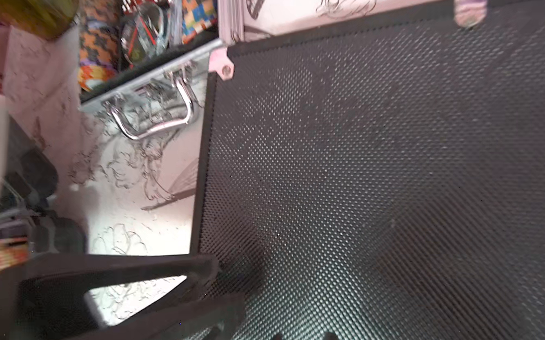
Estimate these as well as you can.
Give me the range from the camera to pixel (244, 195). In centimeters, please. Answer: The camera is 16.6 centimeters from pixel (244, 195).
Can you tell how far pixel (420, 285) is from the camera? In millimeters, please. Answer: Approximately 110 millimeters.
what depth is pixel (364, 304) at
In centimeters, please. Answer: 12.1 centimeters, roughly.
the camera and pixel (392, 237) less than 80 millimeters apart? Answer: Nope
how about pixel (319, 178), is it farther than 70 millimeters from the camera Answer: Yep
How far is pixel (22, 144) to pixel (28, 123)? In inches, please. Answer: About 7.9 inches apart.
